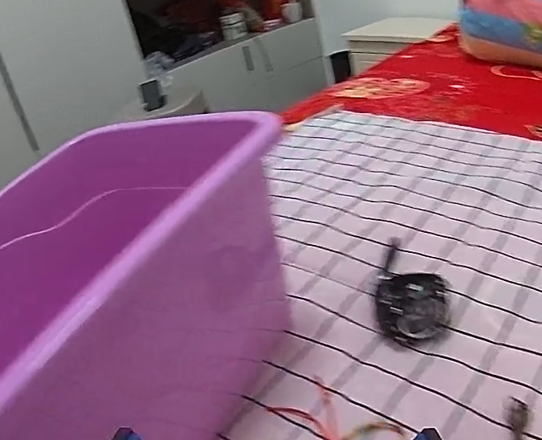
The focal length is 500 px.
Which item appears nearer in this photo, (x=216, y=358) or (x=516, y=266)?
(x=216, y=358)

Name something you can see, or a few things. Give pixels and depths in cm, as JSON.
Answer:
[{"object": "purple plastic tub", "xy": [130, 291], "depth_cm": 23.0}, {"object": "black watch", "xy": [411, 303], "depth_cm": 37.3}]

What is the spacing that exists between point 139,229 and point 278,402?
0.775 feet

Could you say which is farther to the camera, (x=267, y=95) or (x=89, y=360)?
(x=267, y=95)

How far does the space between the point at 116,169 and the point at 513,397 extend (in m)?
0.408

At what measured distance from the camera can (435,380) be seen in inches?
13.82

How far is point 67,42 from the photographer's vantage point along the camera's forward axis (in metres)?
1.503

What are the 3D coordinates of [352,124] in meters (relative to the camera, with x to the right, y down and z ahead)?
(0.138, -0.169, 0.841)

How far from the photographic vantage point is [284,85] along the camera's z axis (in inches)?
90.87

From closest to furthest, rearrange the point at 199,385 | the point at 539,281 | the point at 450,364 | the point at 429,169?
1. the point at 199,385
2. the point at 450,364
3. the point at 539,281
4. the point at 429,169

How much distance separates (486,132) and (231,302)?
57.6 centimetres

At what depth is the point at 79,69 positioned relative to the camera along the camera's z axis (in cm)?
156.6

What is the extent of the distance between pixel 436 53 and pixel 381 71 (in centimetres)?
21.4

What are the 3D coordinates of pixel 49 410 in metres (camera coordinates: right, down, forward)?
(-0.104, 0.084, 0.200)

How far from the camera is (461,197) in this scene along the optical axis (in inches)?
22.39

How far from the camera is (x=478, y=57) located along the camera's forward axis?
1.094 metres

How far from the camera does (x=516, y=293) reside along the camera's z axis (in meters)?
0.412

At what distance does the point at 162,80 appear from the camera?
177.7 centimetres
